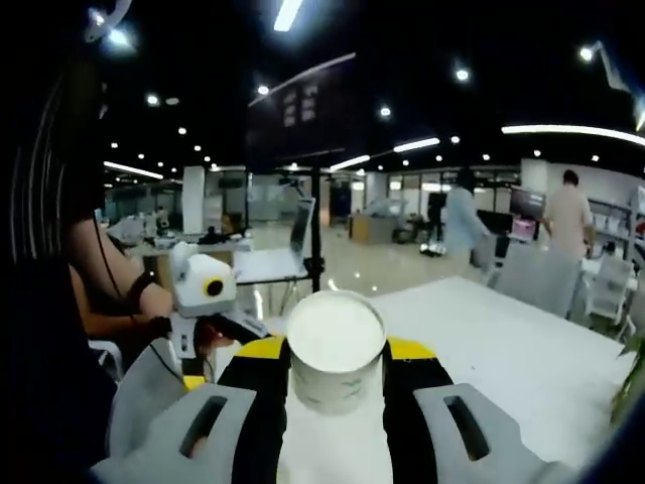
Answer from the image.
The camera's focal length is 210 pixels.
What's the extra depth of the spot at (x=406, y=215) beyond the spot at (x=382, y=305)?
Depth difference is 480 centimeters.
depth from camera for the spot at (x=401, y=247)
It's about 530 centimeters away.
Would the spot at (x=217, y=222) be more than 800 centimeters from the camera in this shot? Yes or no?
no
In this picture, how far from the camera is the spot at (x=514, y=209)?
The depth is 197 centimeters.
